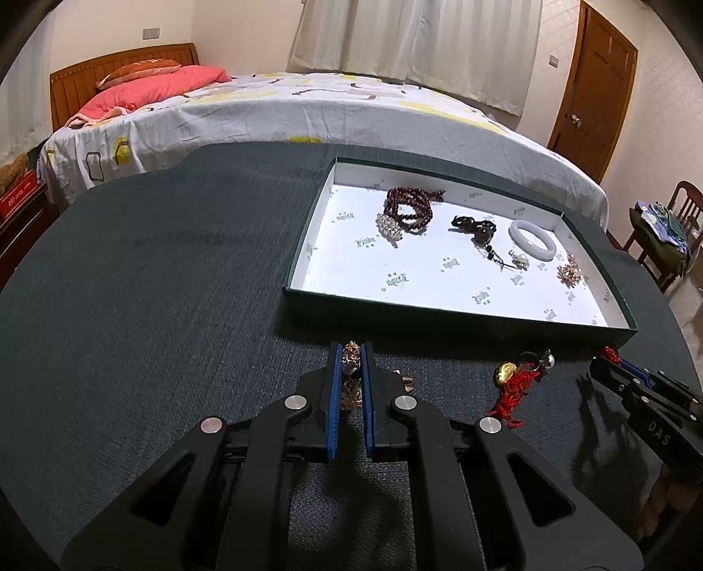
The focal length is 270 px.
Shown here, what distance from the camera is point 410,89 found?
1.098 meters

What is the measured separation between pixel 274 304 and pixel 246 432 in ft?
0.377

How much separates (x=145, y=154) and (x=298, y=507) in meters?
0.786

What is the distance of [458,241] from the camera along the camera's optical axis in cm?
25.1

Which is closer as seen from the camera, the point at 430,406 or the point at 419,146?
the point at 430,406

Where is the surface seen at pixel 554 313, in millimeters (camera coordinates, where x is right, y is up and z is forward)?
(188, -27, 199)

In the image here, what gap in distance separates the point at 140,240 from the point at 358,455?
26.1cm

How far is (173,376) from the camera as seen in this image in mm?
129

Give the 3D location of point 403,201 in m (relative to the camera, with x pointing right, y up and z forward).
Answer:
(0.056, 0.090, 0.283)

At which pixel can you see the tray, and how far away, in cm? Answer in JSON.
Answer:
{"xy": [457, 318], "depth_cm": 14.4}

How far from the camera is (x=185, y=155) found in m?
0.500

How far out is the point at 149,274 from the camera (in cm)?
17.8

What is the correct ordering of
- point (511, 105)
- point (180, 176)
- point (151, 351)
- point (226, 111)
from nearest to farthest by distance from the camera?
point (151, 351) → point (180, 176) → point (226, 111) → point (511, 105)

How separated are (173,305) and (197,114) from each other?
1.830 feet

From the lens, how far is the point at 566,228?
283mm

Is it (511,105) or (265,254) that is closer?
(265,254)

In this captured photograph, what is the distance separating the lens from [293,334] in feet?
0.531

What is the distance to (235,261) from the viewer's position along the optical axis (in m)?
0.199
